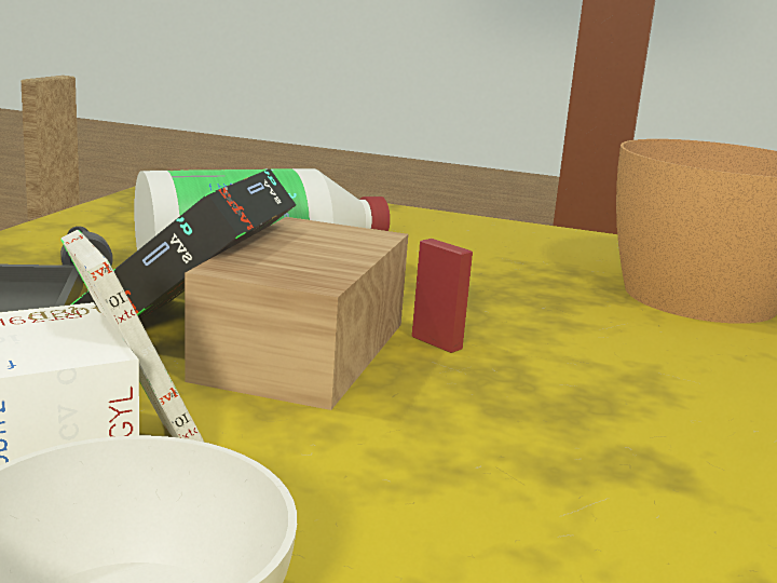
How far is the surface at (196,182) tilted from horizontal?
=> 27 deg
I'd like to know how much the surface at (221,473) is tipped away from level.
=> 80 deg
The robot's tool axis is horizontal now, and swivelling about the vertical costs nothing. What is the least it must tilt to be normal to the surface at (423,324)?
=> 0 deg
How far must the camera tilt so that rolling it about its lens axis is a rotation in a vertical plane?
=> 18 deg
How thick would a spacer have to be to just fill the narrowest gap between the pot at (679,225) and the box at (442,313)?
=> 151 mm
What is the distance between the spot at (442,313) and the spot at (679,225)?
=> 172 mm
